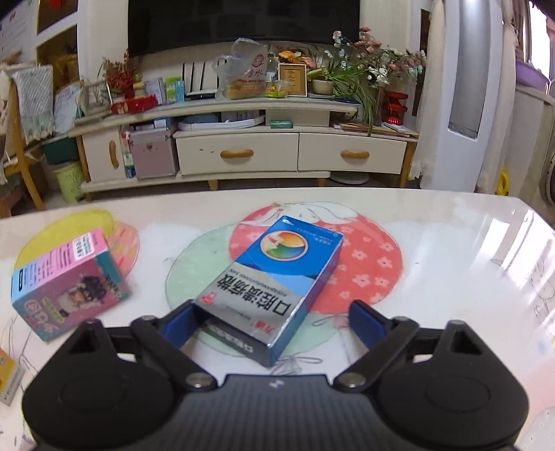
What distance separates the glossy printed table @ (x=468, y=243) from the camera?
20.4 cm
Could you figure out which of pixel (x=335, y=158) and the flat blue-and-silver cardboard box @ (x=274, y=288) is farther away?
Pixel (x=335, y=158)
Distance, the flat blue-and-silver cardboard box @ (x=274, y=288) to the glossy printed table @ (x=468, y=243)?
20.3 cm
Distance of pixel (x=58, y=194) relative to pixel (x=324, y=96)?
163.8 cm
